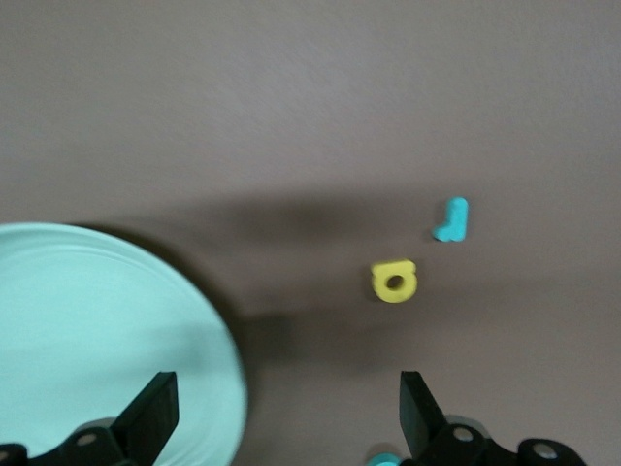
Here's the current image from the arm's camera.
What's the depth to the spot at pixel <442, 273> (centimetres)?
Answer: 23.1 centimetres.
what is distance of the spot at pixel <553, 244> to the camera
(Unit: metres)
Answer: 0.230 metres.
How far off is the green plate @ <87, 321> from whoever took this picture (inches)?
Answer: 8.6 inches.
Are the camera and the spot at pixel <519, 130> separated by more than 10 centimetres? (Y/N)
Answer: Y.
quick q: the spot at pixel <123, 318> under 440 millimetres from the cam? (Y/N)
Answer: Y.
